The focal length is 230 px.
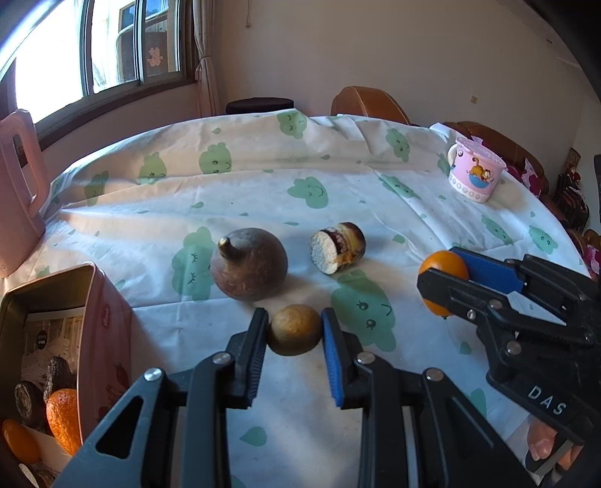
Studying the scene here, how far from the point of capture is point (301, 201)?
239mm

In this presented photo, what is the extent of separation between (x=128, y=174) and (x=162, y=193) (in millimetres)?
85

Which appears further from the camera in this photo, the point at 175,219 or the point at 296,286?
the point at 175,219

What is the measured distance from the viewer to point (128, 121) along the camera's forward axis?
38.04 inches

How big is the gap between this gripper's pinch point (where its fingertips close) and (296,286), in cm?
3.4

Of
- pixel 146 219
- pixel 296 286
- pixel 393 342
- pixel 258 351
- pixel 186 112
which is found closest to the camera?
pixel 258 351

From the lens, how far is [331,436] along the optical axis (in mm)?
93

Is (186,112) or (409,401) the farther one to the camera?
(186,112)

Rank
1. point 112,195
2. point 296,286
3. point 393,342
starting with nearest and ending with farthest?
point 393,342 → point 296,286 → point 112,195

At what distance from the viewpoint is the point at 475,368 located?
11.2cm

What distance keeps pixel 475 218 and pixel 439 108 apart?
2535 mm

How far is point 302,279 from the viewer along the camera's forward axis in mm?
166

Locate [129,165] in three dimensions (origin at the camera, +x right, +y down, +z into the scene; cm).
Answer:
(-23.4, -13.0, 24.5)

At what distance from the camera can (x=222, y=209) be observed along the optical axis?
0.223 metres

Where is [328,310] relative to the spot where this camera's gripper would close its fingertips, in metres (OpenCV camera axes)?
(0.018, -0.007, -0.015)

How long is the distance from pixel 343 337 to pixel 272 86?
97.85 inches

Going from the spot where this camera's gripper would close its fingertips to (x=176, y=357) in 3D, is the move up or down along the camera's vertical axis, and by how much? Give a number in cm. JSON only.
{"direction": "down", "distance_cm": 2.7}

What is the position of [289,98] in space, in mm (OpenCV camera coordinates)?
(-45, -1607, 1930)

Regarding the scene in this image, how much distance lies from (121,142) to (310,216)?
12.48 inches

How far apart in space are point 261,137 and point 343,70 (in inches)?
87.68

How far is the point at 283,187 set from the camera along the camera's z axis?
25.8 centimetres

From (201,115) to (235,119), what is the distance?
2050mm

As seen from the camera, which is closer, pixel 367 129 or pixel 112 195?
pixel 112 195

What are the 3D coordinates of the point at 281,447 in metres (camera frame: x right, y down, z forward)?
(-0.006, 0.098, 0.088)

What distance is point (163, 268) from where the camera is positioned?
0.165 m

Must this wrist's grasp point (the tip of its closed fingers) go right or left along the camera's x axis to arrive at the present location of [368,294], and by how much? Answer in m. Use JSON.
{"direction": "right", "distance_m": 0.054}

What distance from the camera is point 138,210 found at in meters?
0.211
